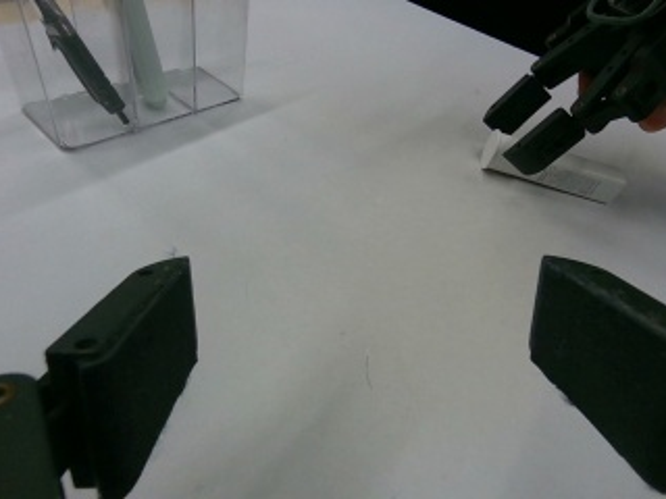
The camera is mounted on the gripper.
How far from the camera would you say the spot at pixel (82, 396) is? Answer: ~2.5 in
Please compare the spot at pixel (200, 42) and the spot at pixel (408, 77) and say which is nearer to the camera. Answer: The spot at pixel (200, 42)
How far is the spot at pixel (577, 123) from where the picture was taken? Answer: ~10.0 in
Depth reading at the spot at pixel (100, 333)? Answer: ~2.7 in
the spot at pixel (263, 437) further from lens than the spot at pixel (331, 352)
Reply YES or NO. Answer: NO
